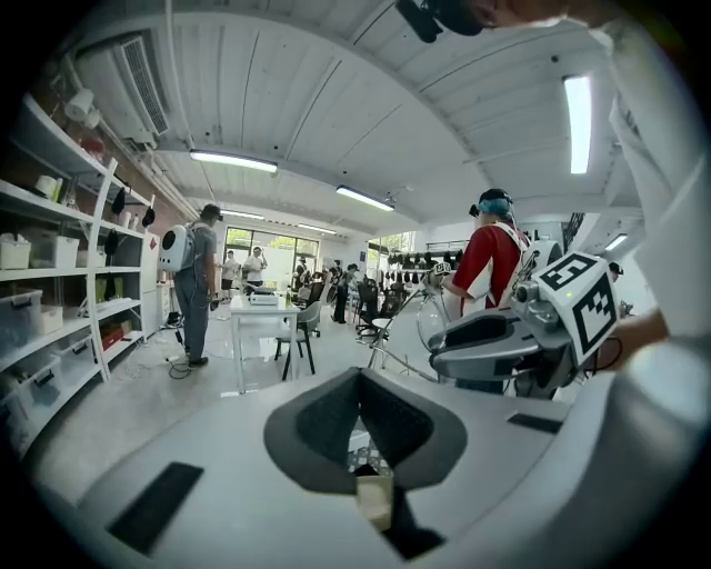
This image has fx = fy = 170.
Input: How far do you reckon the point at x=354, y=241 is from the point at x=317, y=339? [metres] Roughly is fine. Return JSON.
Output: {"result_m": 3.06}
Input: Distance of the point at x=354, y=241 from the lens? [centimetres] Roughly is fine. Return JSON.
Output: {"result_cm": 479}
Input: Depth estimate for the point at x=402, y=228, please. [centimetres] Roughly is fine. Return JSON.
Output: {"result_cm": 447}
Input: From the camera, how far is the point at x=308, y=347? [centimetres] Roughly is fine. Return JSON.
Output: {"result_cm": 165}
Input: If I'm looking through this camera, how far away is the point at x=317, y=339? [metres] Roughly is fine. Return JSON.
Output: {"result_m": 2.78}
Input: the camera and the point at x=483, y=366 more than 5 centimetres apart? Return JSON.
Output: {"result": true}
